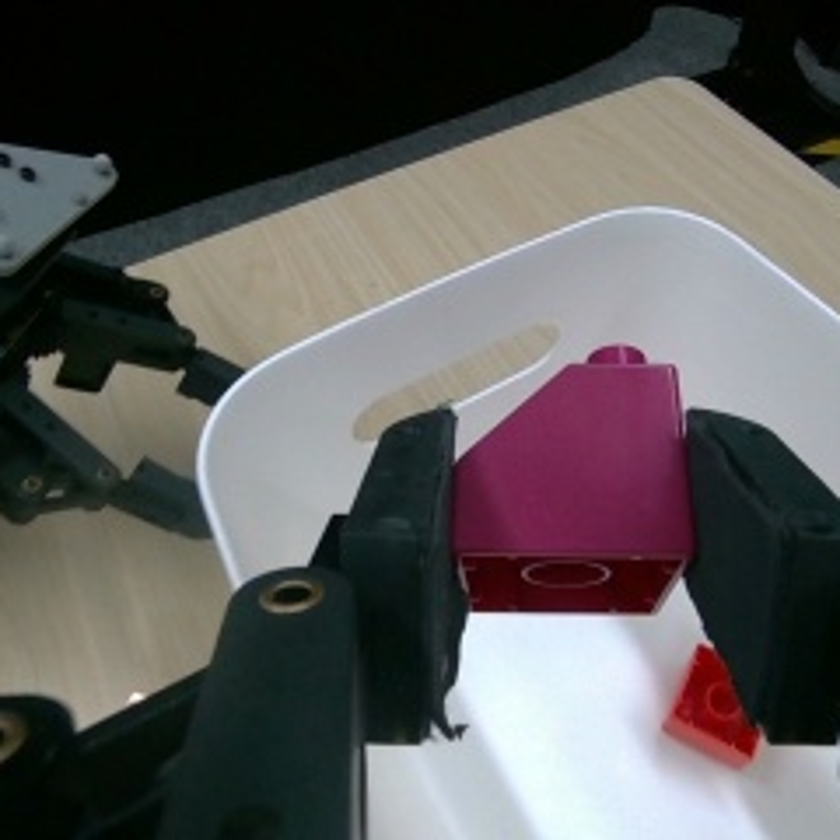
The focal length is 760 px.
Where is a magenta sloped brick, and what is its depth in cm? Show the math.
Location: (575, 481)
Edges: (572, 365), (572, 610)
Apparent span = 610 - 365 = 245 px
True span ≈ 3.5 cm
Distance from the camera = focal length × true span / apparent span = 760 × 3.5 / 245 = 10.9 cm
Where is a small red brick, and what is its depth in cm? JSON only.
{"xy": [708, 701], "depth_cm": 27.8}
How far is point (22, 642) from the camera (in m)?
0.320
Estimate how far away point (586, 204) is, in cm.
48.3
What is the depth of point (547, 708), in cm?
30.2
